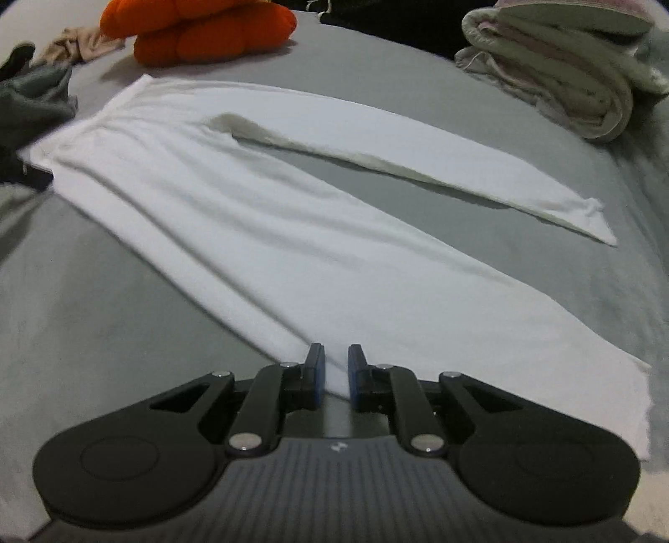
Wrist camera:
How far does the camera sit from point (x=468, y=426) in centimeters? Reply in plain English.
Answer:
The depth of point (x=468, y=426) is 6.3 cm.
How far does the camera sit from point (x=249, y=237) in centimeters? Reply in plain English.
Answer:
The depth of point (x=249, y=237) is 18.4 cm.
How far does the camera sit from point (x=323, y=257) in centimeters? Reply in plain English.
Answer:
The depth of point (x=323, y=257) is 18.4 cm.
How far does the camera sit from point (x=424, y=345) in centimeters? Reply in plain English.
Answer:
The depth of point (x=424, y=345) is 16.1 cm.
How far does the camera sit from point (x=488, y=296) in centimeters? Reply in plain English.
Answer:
The depth of point (x=488, y=296) is 18.5 cm.
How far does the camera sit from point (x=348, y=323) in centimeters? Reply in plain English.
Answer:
The depth of point (x=348, y=323) is 16.2 cm.
